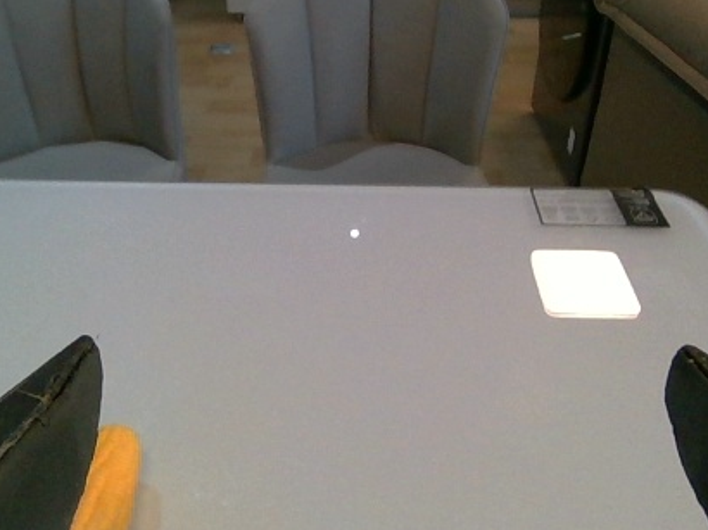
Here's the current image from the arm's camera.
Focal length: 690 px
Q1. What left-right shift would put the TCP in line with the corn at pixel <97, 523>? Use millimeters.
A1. 142 left

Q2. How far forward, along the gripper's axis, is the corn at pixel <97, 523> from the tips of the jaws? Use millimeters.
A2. 178

